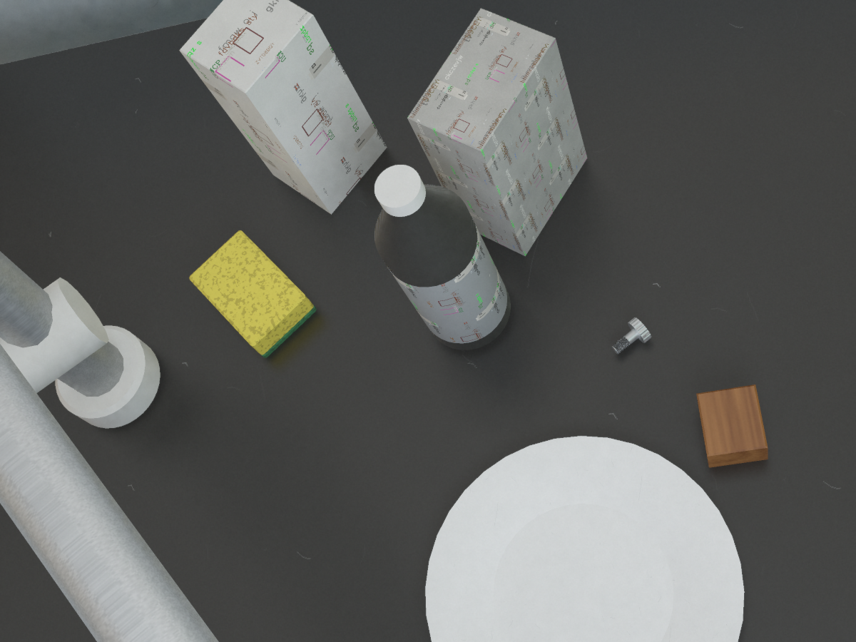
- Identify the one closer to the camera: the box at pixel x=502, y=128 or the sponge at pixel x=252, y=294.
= box
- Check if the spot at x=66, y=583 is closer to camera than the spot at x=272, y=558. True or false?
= True
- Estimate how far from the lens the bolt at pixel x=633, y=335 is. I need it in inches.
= 35.9
